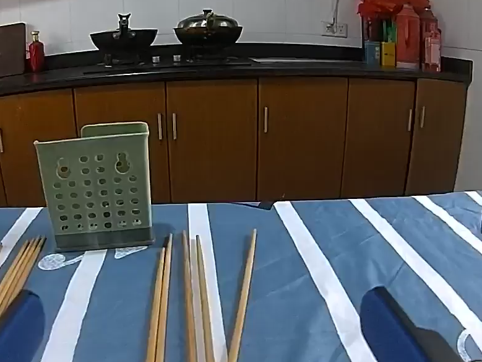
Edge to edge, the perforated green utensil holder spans 12.8 cm.
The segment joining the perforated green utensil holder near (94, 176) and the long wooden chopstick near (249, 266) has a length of 20.5 cm.
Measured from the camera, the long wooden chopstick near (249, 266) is 42.1 cm away.
